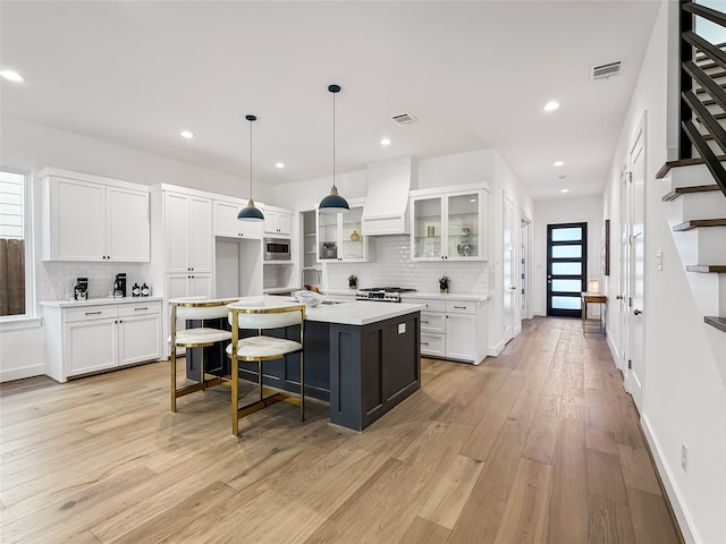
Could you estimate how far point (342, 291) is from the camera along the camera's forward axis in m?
6.00

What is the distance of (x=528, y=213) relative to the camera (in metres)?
7.98

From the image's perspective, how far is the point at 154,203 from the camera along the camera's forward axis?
16.3 ft

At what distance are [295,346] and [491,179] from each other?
3.67m

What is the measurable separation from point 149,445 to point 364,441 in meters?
1.52

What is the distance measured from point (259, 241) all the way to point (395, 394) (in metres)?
4.03

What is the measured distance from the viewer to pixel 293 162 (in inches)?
226

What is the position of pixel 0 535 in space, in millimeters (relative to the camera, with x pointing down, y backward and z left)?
(1254, -1732, 1723)

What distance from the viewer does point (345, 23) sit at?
2.48m

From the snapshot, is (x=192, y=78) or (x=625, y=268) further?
(x=625, y=268)

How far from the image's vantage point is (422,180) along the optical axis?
18.5ft

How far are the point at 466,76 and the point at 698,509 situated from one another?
3174 millimetres

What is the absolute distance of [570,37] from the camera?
263 centimetres

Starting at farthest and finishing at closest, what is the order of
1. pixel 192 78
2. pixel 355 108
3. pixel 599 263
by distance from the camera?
pixel 599 263
pixel 355 108
pixel 192 78

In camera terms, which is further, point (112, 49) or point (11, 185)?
point (11, 185)

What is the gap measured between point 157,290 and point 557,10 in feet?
16.9

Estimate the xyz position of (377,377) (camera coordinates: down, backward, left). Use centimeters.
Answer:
(87, -300, -12)

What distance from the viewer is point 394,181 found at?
18.2 ft

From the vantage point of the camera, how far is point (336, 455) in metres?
2.44

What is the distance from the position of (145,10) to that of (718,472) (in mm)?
3786

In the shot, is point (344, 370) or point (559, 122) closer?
point (344, 370)

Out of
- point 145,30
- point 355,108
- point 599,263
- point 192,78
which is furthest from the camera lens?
point 599,263

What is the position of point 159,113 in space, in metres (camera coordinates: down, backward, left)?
(-1.69, -3.90, 2.18)
